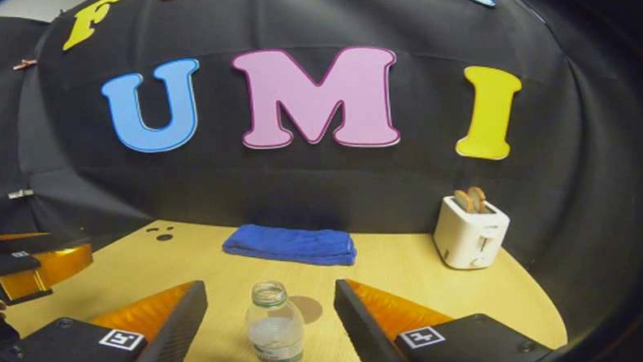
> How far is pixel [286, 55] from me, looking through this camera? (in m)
0.473
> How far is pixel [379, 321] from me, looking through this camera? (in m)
0.091
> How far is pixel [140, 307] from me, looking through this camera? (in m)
0.079
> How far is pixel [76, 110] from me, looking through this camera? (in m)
0.423
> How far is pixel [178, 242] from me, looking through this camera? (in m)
0.674
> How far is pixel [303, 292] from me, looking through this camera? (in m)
0.498
